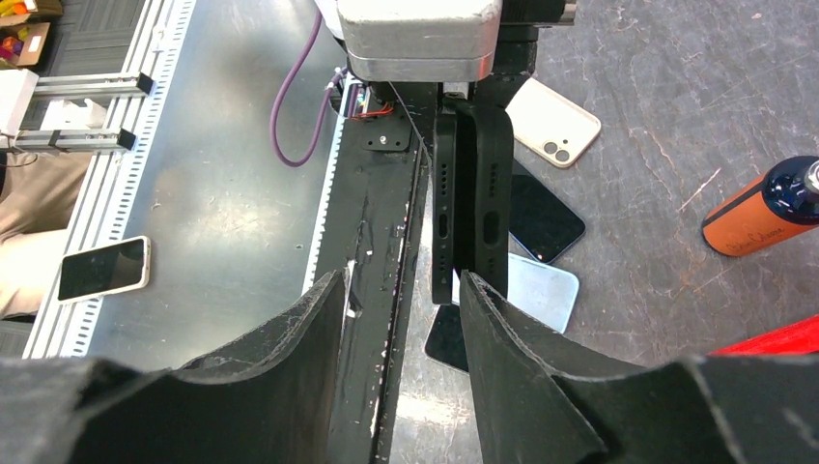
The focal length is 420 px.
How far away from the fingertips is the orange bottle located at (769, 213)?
13.6 in
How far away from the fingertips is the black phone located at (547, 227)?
14.8 in
